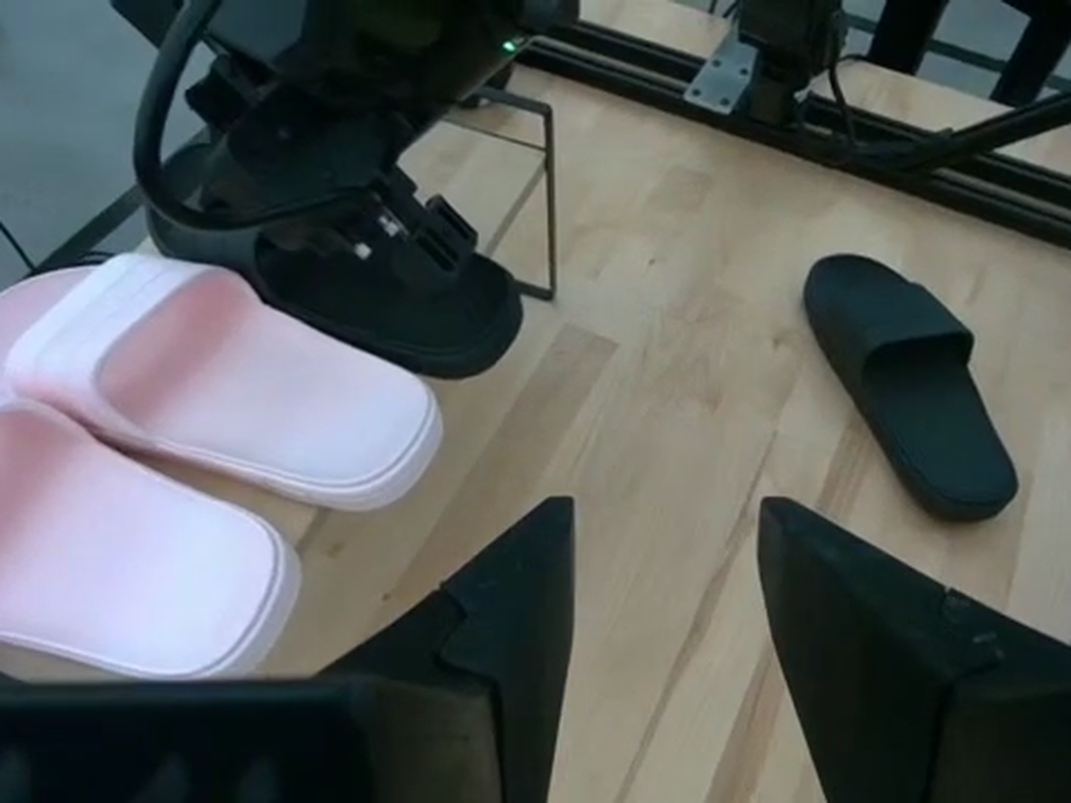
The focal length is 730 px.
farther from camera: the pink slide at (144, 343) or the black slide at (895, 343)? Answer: the black slide
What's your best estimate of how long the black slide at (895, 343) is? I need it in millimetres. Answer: 231 millimetres
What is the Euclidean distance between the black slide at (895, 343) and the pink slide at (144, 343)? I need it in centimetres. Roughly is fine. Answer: 47 centimetres
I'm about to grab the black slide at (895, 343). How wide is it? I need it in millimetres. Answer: 97 millimetres
